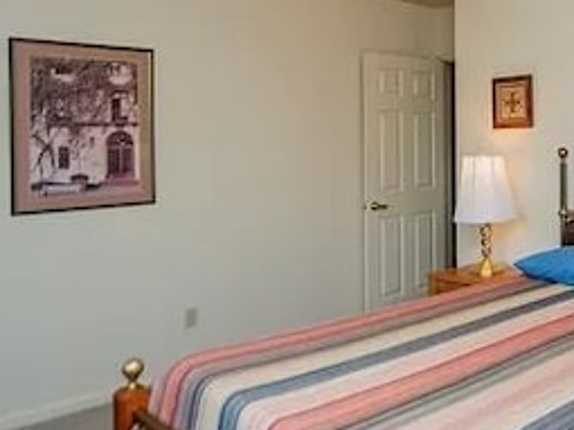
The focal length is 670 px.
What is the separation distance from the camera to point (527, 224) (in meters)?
3.91

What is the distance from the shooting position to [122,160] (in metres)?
4.06

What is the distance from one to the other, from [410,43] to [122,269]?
105 inches

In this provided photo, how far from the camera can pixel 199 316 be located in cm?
443

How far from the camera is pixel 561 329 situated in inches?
91.5

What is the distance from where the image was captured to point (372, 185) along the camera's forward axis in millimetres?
4963

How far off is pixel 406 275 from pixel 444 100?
4.82 ft

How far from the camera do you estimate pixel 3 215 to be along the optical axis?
3822 mm

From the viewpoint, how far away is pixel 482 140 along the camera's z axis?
415 centimetres

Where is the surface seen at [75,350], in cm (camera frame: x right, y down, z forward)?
(-106, 69, 408)

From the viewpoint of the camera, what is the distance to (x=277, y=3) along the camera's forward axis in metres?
4.48

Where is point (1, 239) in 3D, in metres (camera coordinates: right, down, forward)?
(-1.35, 0.09, 3.83)

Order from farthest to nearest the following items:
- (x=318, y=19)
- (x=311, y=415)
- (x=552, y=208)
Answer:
(x=318, y=19) > (x=552, y=208) > (x=311, y=415)

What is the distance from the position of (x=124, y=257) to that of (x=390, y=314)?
1943mm

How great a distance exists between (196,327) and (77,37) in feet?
5.96

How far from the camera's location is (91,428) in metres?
3.83

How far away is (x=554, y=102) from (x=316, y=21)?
182cm

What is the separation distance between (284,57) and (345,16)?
1.98 ft

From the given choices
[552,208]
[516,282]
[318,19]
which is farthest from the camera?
[318,19]

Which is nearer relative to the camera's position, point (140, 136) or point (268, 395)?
point (268, 395)

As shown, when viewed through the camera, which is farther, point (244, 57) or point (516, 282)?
point (244, 57)

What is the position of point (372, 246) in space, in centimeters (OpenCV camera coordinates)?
(65, 23, 502)

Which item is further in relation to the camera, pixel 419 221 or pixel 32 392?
pixel 419 221
